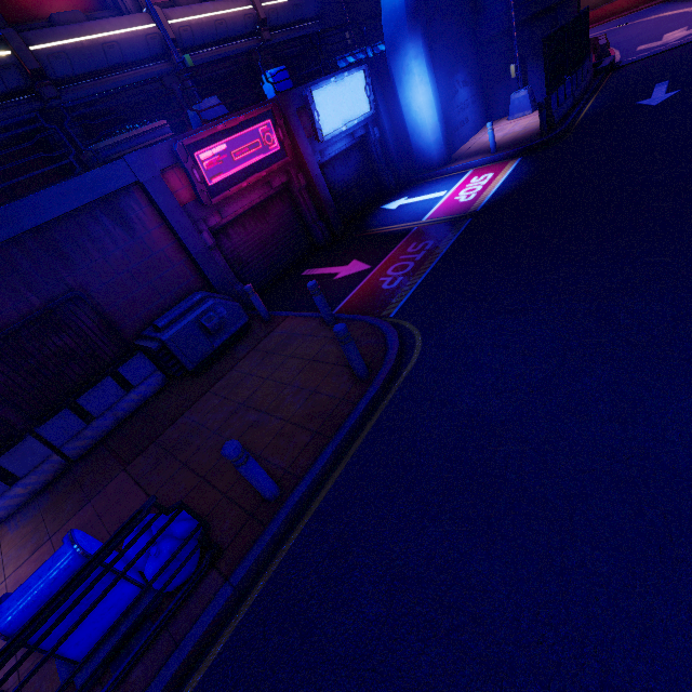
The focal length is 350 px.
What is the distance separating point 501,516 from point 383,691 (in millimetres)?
1825

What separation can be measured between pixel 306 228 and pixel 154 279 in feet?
20.2

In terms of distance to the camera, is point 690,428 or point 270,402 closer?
point 690,428

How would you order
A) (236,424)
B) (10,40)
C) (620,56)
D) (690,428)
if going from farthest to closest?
(620,56) → (10,40) → (236,424) → (690,428)

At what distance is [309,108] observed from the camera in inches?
450

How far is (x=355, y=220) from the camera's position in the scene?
14539mm

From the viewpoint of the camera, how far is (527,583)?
304 centimetres

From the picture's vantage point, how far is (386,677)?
2.92 m

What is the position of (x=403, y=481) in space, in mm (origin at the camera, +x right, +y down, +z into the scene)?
(713, 1673, 4266)

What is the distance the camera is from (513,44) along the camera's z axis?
15922 millimetres

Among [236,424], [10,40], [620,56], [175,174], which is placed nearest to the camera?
[236,424]

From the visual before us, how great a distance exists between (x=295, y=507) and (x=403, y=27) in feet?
53.4

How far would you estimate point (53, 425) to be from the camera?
725 centimetres

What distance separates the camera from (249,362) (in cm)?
789

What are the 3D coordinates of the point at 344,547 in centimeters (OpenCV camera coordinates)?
(-2, 228, 392)

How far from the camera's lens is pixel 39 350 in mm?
7059

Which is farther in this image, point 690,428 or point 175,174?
point 175,174

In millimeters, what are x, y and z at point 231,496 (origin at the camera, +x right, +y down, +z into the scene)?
(-1621, 2144, 4918)

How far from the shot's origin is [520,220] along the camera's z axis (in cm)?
853

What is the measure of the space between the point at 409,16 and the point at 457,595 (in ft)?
55.9

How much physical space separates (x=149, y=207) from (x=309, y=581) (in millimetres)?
9035

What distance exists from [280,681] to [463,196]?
491 inches

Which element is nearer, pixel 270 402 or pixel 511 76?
pixel 270 402
